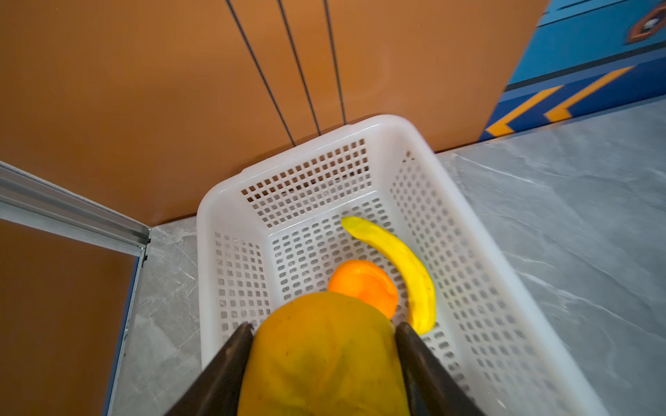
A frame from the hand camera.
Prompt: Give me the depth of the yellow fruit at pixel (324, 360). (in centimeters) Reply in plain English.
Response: The camera is separated from the yellow fruit at pixel (324, 360) by 7.8 centimeters.

